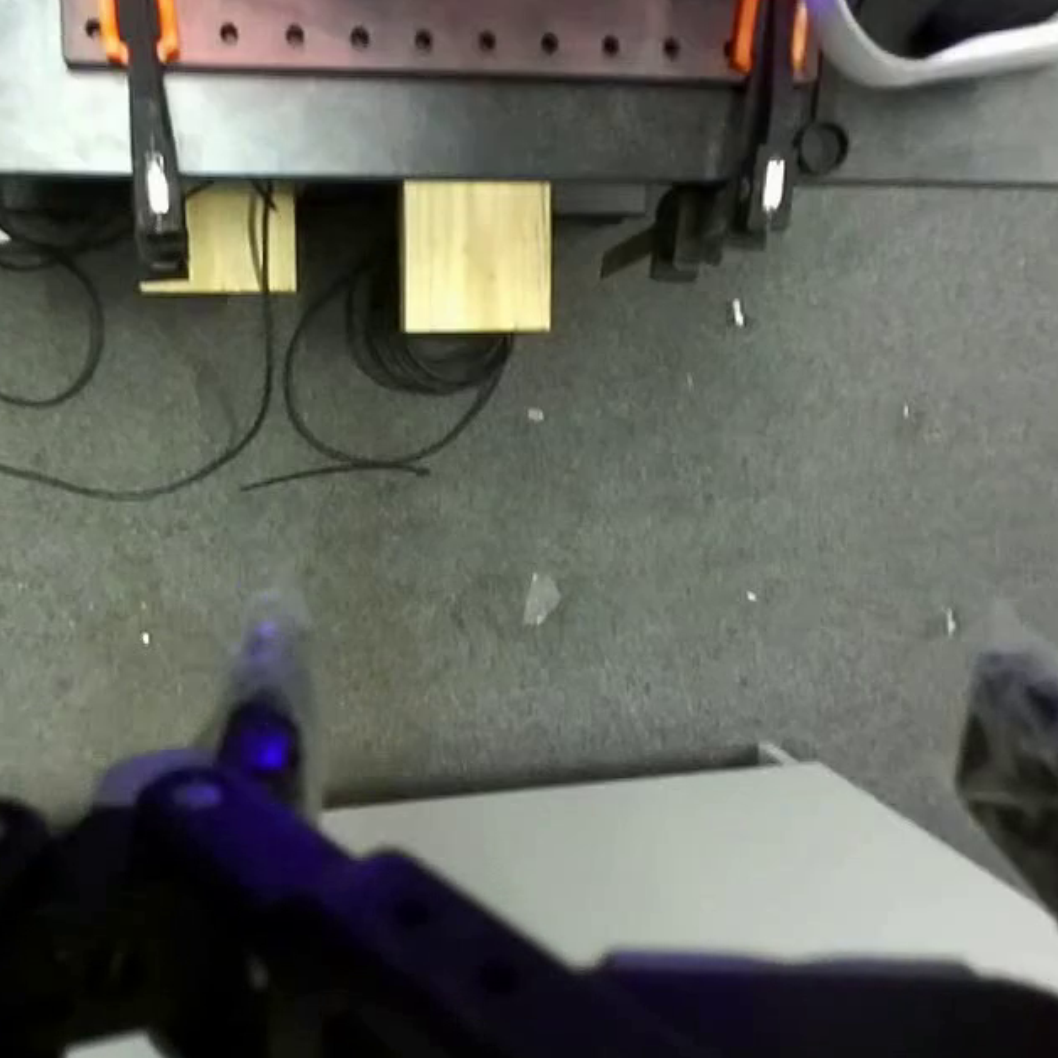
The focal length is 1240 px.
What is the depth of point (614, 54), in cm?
44.9
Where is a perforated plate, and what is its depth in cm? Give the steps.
Position in the image: (634, 24)
Edges: (181, 25), (732, 25)
Apparent size = 732 - 181 = 551 px
Physical size ≈ 19.6 cm
Depth = focal length × physical size / apparent size = 1240 × 19.6 / 551 = 44.1 cm
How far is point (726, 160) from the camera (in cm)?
46.1
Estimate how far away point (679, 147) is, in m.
0.460
